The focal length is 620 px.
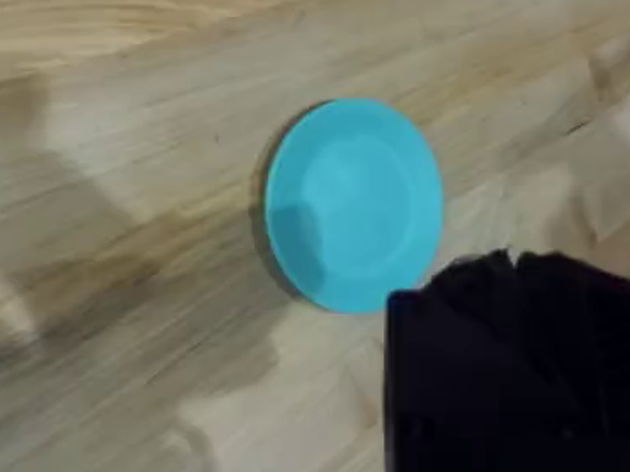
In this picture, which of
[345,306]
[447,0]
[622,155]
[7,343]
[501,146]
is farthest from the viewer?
[622,155]

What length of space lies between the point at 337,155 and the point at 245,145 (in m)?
0.051

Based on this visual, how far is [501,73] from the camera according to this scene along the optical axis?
39.7cm

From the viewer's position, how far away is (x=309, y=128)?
12.55 inches

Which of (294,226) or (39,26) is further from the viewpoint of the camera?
(294,226)

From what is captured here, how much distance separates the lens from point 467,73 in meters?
0.381

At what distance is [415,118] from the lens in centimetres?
36.1

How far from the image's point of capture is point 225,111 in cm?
30.0

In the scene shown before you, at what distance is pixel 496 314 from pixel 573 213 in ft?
1.040

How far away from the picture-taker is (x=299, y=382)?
1.073 ft

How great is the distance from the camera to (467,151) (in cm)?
38.3

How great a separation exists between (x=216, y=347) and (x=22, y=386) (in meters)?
0.081

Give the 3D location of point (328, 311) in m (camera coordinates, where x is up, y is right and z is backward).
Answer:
(-0.041, 0.008, -0.334)

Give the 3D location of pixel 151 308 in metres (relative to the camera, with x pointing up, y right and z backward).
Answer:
(-0.032, -0.072, -0.287)

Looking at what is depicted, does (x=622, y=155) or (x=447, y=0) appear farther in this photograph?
(x=622, y=155)

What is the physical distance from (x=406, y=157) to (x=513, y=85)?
111 millimetres

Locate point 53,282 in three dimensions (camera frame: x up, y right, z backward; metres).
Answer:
(-0.019, -0.107, -0.266)

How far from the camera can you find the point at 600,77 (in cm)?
45.2

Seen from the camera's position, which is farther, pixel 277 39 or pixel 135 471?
pixel 277 39

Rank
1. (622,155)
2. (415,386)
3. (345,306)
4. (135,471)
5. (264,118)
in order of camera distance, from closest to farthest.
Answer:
(415,386)
(135,471)
(264,118)
(345,306)
(622,155)

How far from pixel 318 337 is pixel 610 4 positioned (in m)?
0.347

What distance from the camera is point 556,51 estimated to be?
425mm

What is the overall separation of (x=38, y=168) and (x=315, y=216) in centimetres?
12.9
